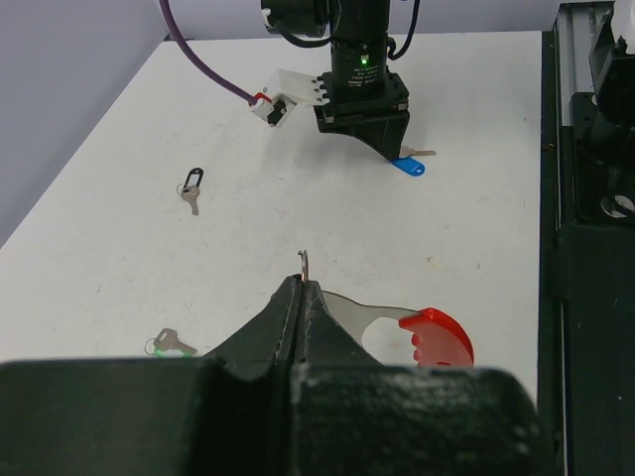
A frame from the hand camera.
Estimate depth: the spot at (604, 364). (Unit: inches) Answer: 13.1 inches.
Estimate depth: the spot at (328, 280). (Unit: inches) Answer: 16.9 inches.
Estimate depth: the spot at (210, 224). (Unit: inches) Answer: 19.9 inches.
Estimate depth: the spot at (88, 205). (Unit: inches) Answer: 22.6 inches.
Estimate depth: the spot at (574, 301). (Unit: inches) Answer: 14.4 inches.
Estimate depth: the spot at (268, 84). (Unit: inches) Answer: 16.5 inches.
